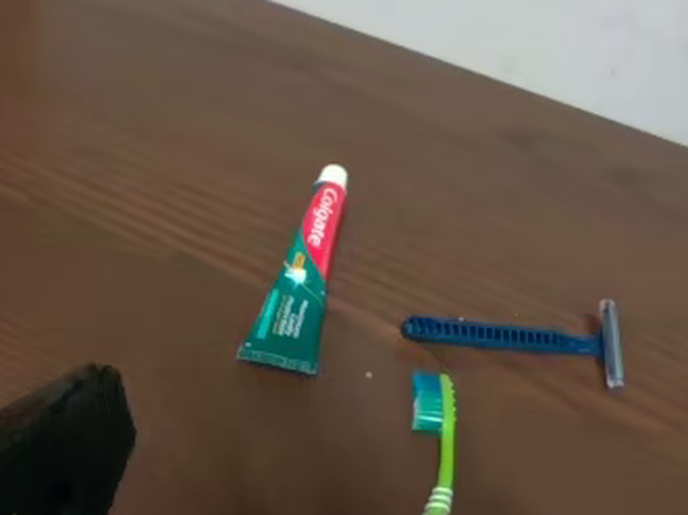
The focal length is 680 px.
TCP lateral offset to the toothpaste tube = left 2.6 inches
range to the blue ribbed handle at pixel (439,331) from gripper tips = 9.6 inches
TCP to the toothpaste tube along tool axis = 6.3 inches
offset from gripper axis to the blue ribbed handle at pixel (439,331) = right 0.1 inches, down 6.0 inches
